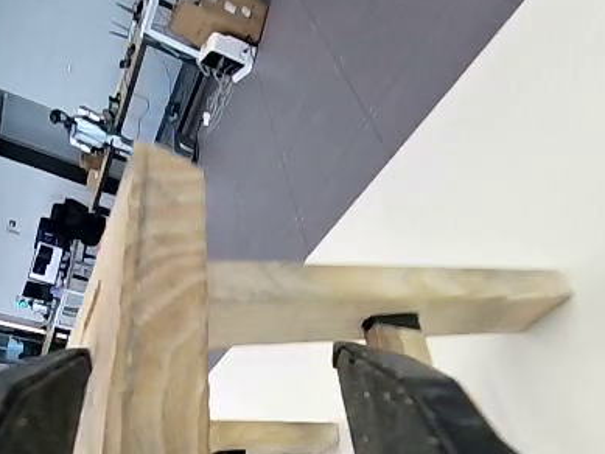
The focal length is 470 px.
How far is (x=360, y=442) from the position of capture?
0.09 meters

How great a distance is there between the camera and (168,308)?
108 millimetres

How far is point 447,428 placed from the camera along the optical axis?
0.07 meters

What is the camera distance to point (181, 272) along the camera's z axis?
4.66 inches

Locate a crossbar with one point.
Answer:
(388,299)

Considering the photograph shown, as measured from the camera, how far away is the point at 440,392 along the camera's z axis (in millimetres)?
72

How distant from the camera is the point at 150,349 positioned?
0.321ft
